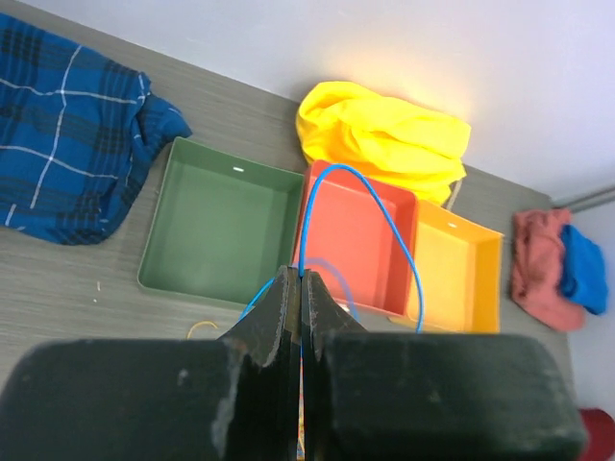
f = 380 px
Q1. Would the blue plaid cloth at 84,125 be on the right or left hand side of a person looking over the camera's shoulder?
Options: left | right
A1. left

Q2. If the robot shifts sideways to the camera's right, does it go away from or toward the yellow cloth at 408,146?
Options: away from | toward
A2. toward

